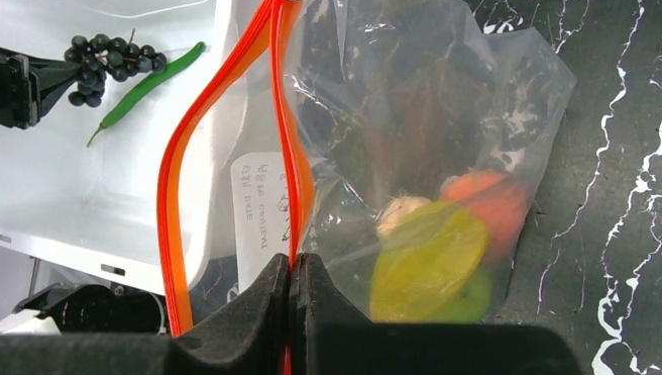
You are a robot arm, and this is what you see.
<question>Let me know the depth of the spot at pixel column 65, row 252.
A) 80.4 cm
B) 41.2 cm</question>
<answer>B</answer>
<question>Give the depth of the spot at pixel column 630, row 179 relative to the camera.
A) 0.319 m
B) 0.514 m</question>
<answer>A</answer>
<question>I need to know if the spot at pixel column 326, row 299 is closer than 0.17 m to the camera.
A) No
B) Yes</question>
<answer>B</answer>
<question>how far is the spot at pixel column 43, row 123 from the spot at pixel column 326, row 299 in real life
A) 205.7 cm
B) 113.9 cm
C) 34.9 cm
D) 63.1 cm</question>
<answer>D</answer>
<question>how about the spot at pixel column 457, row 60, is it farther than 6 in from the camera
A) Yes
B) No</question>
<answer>A</answer>
